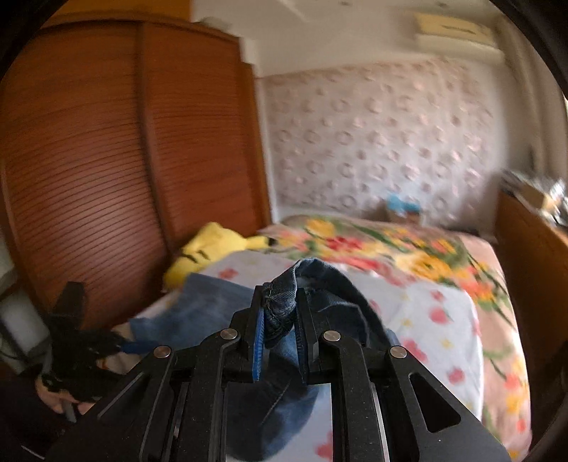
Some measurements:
I'd like to know which is nearer the camera: the pants at pixel <280, 306> or point <216, 204>. the pants at pixel <280, 306>
Point <290, 164> is it farther from camera than point <134, 288>? Yes or no? yes
Tell me how far into the scene point <331, 132> sits, measured from the camera. roughly 1.84 metres
How much is the distance from the pants at pixel <280, 306> to point <134, 288>? roughly 0.97 metres
what is distance of point <291, 180> to the camera roughly 2.27 metres
Determine whether point <276, 249> is located at a distance greater than 0.6 metres from the camera. Yes or no? yes
